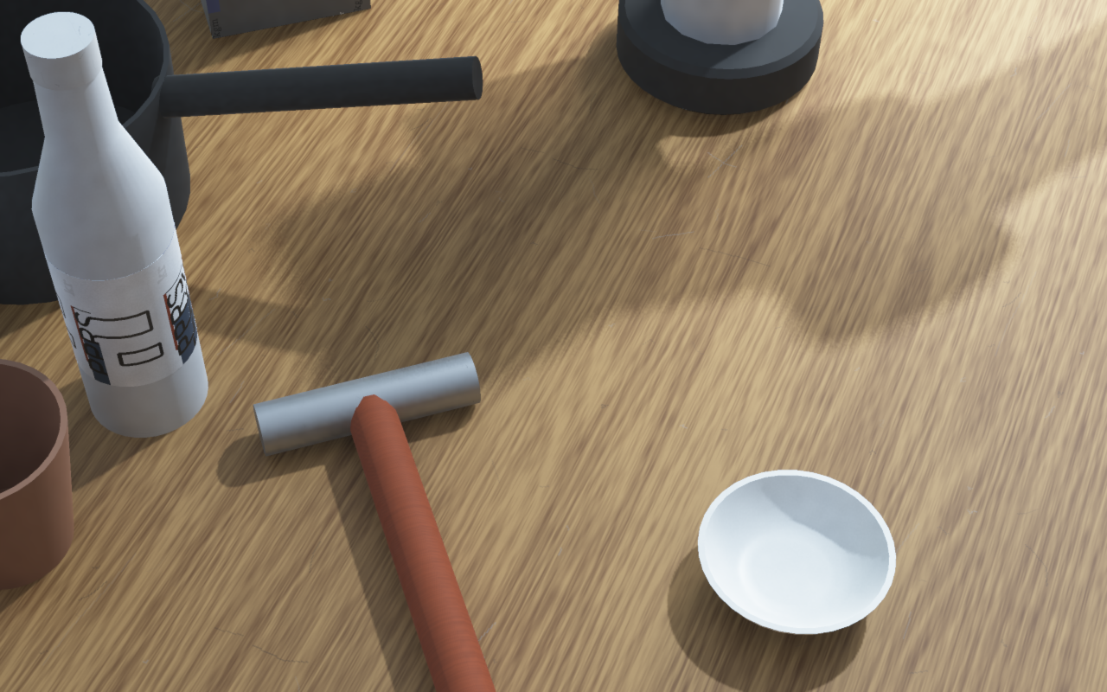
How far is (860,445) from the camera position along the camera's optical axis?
2.886 feet

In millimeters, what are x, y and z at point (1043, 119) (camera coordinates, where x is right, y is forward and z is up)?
(291, 1042, 134)

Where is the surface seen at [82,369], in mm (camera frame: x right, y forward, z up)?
(-229, 855, -12)

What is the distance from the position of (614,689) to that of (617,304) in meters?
0.234

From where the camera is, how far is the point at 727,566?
0.823 meters

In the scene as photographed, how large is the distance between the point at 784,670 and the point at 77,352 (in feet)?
1.205

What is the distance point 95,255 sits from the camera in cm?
77.9

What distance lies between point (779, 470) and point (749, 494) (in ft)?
0.061

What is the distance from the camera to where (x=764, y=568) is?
0.826m

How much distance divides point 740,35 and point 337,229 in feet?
0.860

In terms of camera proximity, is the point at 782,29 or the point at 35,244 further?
the point at 782,29

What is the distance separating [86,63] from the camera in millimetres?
723

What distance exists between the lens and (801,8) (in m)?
1.053

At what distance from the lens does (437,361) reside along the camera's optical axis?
34.67 inches

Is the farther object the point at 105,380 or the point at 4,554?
the point at 105,380

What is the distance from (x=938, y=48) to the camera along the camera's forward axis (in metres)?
1.084

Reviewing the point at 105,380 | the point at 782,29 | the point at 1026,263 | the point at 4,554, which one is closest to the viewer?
the point at 4,554

